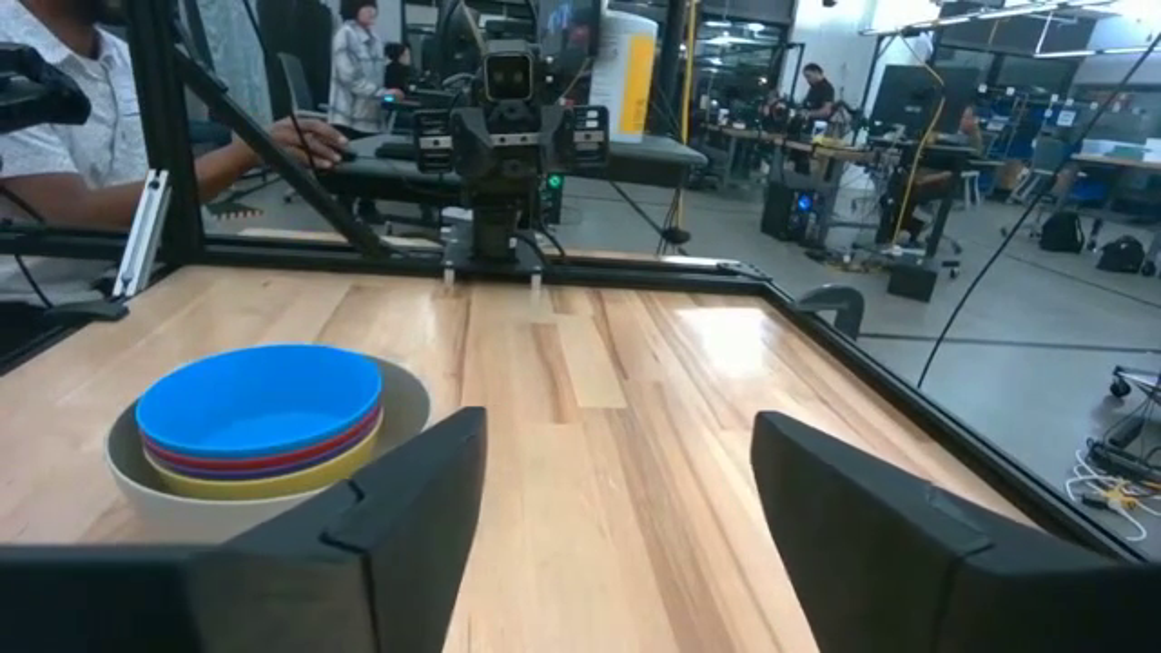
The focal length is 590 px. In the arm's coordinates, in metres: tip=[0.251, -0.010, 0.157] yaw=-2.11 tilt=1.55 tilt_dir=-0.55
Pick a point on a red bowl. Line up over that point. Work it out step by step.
Red bowl: at (273, 461)
Going straight down, the gripper lands: below the image
Gap right in the image ≈ -0.137 m
Gap up in the image ≈ 0.131 m
Image right, in the arm's axes = (cos(yaw), sin(yaw)) = (cos(-2.11), sin(-2.11)) = (-0.513, -0.858)
Image up, in the arm's axes = (-sin(yaw), cos(yaw)) = (0.858, -0.513)
Move = gap right · image right + gap up · image up = -0.137 · (-0.513, -0.858) + 0.131 · (0.858, -0.513) = (0.183, 0.050) m
Goal = tip + move = (0.251, -0.010) + (0.183, 0.050) = (0.434, 0.040) m
Distance to move = √(0.183² + 0.050²) = 0.190 m
Lined up before the move (within 0.02 m)? 0.190 ≥ 0.02, so no
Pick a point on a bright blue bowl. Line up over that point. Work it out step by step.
Bright blue bowl: at (256, 401)
Going straight down, the gripper lands: below the image
Gap right in the image ≈ -0.185 m
Gap up in the image ≈ 0.210 m
Image right, in the arm's axes = (cos(yaw), sin(yaw)) = (cos(-2.11), sin(-2.11)) = (-0.513, -0.858)
Image up, in the arm's axes = (-sin(yaw), cos(yaw)) = (0.858, -0.513)
Move = gap right · image right + gap up · image up = -0.185 · (-0.513, -0.858) + 0.210 · (0.858, -0.513) = (0.275, 0.051) m
Goal = tip + move = (0.251, -0.010) + (0.275, 0.051) = (0.526, 0.041) m
Distance to move = √(0.275² + 0.051²) = 0.280 m
Lined up before the move (within 0.02 m)? 0.280 ≥ 0.02, so no
